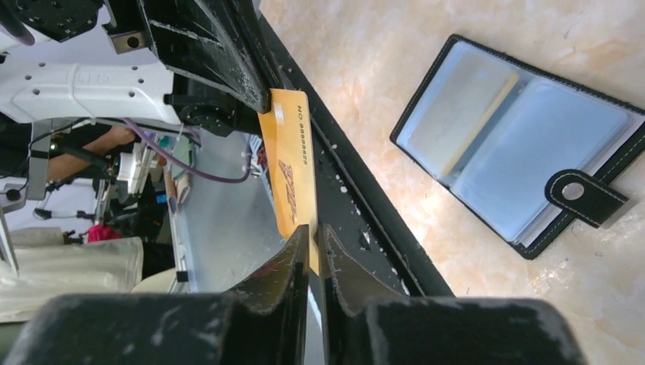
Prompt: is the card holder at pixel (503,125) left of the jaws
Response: No.

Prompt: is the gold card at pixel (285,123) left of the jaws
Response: Yes.

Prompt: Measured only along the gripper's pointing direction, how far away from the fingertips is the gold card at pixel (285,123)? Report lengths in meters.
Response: Counting only the direction the gripper points, the gold card at pixel (285,123) is ahead of the jaw tips by 0.033 meters.

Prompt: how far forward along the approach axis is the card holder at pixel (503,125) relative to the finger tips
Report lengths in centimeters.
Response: The card holder at pixel (503,125) lies ahead of the gripper tips, along the gripper axis, by 9.6 centimeters.

